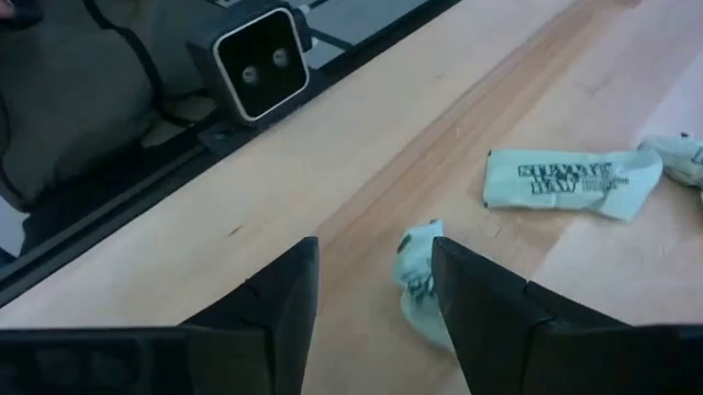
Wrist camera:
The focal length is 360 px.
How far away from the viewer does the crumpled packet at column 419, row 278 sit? 4.6 inches
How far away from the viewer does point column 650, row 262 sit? 4.8 inches
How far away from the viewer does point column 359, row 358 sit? 4.4 inches
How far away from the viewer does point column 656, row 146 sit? 5.6 inches
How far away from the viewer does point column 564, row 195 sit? 5.3 inches
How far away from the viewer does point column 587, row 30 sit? 8.4 inches
